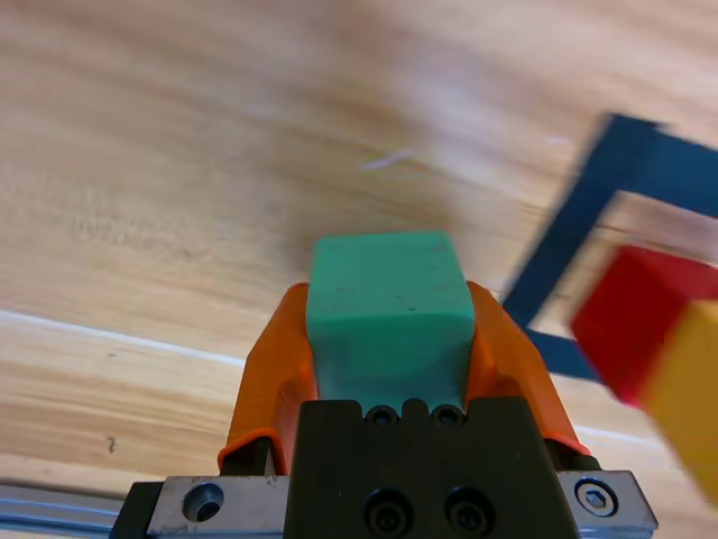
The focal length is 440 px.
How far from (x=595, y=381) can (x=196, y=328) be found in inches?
6.74

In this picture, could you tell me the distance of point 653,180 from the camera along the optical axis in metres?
0.143

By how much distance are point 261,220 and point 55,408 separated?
0.135m

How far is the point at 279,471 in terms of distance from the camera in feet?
0.282

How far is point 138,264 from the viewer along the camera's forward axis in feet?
0.503

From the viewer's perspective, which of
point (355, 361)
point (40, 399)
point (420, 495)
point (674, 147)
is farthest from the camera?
point (40, 399)

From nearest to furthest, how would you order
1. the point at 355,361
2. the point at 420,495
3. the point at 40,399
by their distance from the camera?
the point at 420,495, the point at 355,361, the point at 40,399

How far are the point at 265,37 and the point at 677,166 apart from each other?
0.133 m

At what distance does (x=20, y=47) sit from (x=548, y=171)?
154 mm

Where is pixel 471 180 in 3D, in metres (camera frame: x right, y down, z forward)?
(0.036, -0.030, 0.141)

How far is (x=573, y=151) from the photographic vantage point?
136mm

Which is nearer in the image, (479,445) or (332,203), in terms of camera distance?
(479,445)

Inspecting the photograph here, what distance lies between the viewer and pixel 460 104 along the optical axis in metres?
0.128

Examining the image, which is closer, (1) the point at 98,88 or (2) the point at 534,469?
(2) the point at 534,469

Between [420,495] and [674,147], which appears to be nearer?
[420,495]

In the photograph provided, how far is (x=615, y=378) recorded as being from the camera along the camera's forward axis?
0.483 ft

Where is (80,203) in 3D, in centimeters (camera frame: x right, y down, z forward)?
(-8.9, -2.2, 14.0)

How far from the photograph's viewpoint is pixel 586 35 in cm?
11.9

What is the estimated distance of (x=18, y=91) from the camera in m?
0.122

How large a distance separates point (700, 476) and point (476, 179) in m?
0.102

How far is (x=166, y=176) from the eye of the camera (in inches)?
5.38

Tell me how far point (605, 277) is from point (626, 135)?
0.171ft

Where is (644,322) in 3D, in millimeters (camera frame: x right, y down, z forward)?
(91, 16, 139)
